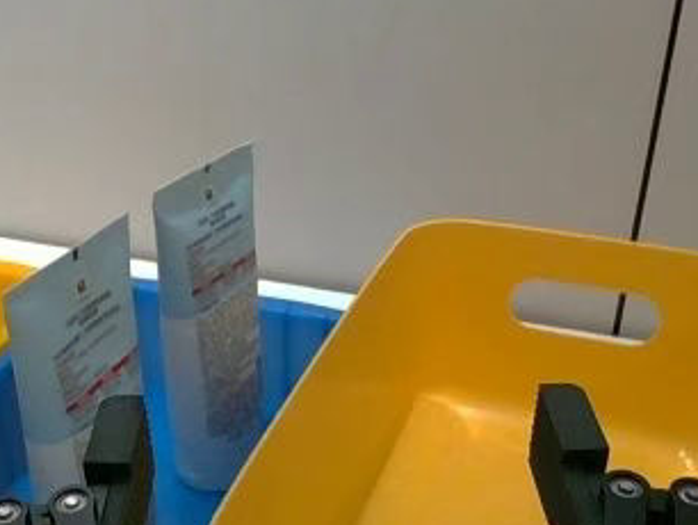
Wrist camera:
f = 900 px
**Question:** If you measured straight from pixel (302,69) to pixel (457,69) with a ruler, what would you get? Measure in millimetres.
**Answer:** approximately 106 millimetres

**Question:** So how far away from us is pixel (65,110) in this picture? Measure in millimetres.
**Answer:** approximately 684 millimetres

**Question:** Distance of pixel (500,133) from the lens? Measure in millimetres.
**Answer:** approximately 607 millimetres

